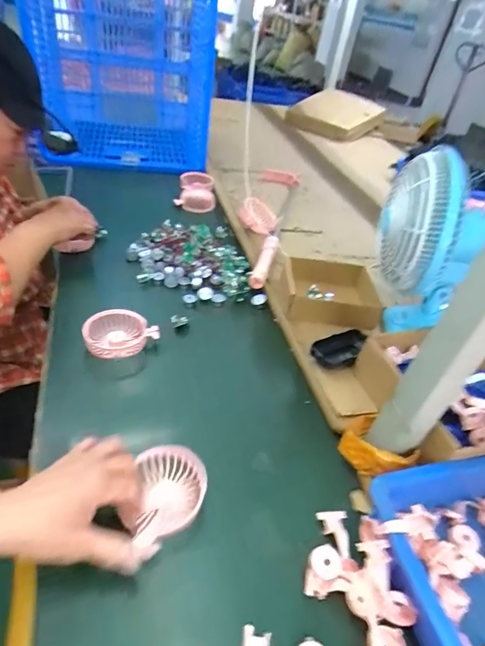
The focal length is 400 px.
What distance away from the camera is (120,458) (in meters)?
0.414

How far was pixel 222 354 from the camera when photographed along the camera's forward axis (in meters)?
0.652

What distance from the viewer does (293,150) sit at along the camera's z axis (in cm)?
165.3

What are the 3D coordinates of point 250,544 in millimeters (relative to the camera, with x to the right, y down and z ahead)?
(8, 241, 435)

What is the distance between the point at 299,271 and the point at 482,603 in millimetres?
552

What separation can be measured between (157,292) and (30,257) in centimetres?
23.2

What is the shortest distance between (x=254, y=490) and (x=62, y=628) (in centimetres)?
22.6

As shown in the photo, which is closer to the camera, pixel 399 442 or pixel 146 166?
pixel 399 442

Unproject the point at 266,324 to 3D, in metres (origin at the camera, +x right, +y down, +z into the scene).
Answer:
(0.043, 0.003, 0.710)

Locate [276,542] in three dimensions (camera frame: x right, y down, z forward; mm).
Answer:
(37, 238, 435)

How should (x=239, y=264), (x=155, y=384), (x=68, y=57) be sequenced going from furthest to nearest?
(x=68, y=57) > (x=239, y=264) > (x=155, y=384)

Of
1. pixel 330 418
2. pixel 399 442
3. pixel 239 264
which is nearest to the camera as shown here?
pixel 399 442

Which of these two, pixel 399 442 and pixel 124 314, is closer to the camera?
pixel 399 442

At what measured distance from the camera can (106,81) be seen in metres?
1.380

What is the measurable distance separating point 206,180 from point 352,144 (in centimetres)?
83.8

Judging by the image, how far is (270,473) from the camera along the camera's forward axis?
497mm

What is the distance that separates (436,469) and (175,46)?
4.723ft

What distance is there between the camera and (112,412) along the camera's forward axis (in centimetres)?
61.6

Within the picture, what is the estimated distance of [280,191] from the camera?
1.120 m

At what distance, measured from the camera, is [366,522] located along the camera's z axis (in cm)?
40.9

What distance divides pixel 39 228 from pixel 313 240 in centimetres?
58.9

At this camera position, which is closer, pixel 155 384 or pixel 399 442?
pixel 399 442

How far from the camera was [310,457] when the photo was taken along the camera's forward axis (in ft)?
1.696
